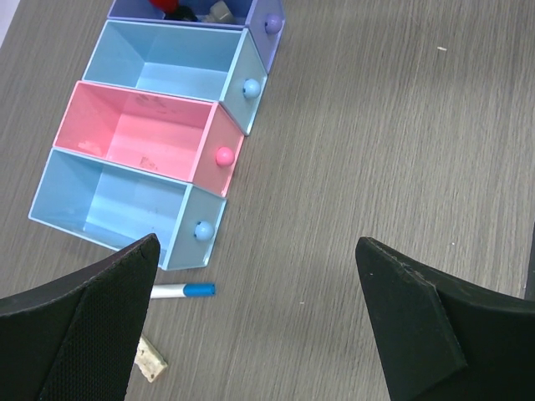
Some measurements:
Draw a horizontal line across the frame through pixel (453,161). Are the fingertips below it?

Yes.

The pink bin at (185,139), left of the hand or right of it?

Left.

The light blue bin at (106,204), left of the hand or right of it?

Left.

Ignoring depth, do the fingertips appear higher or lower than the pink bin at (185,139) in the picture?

Lower.

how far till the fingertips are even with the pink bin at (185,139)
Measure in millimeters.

208 mm.

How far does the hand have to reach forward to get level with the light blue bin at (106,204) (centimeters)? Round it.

16 cm.

